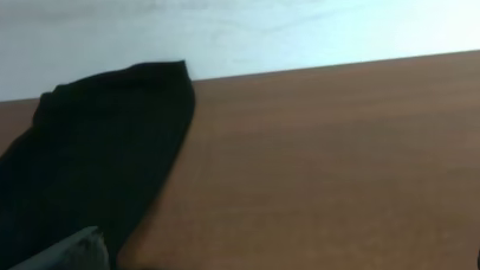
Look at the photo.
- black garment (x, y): (83, 168)
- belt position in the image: not in frame
